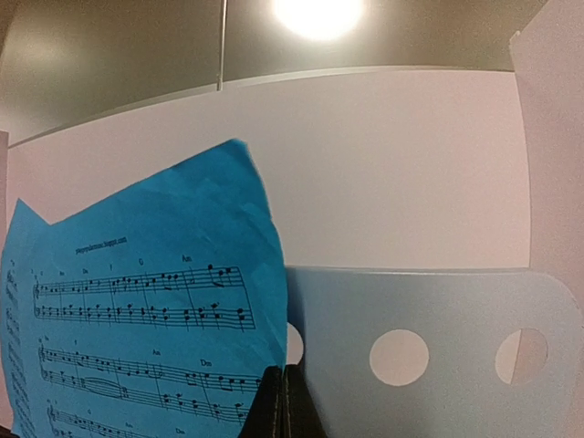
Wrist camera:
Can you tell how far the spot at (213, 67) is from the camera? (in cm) approx. 52.6cm
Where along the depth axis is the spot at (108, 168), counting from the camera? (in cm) approx. 52.6cm
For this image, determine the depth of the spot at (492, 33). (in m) approx. 0.400m
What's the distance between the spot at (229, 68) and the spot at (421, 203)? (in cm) approx. 39.8cm
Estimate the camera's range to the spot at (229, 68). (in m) approx. 0.519m
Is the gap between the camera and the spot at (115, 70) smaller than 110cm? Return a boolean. true
